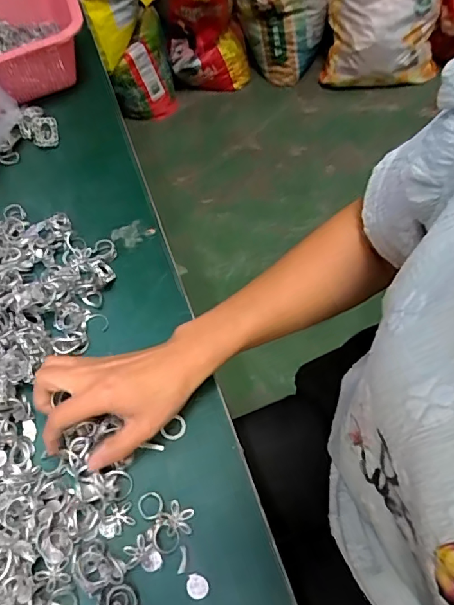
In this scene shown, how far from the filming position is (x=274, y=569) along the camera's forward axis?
0.333 m

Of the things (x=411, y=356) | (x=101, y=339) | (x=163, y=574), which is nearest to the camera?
(x=411, y=356)

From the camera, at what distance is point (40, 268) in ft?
1.564

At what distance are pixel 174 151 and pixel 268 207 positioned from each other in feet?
1.459

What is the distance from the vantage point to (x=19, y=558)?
12.45 inches

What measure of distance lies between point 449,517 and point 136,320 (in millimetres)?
305

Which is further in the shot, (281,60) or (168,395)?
(281,60)

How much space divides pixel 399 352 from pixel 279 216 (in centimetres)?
131.8

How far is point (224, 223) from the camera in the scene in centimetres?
149.2

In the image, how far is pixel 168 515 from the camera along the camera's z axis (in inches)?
13.76

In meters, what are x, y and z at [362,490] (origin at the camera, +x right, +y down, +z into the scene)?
(0.093, 0.134, 0.347)

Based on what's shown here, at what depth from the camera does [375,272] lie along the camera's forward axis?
16.90 inches

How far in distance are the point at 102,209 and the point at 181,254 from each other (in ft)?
2.843

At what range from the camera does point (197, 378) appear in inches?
14.39

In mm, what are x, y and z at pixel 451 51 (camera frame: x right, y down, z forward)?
(739, -839, 1845)

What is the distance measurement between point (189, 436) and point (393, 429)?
0.179 meters

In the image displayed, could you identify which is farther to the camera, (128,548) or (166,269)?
(166,269)

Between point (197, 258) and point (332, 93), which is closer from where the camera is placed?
point (197, 258)

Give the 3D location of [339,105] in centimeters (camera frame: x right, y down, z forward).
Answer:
(36.1, -65.8, 176.3)

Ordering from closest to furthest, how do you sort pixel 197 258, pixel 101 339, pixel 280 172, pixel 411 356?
pixel 411 356, pixel 101 339, pixel 197 258, pixel 280 172

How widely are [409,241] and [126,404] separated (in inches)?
9.06

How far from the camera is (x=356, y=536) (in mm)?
424

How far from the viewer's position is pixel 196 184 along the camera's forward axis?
173.7 centimetres
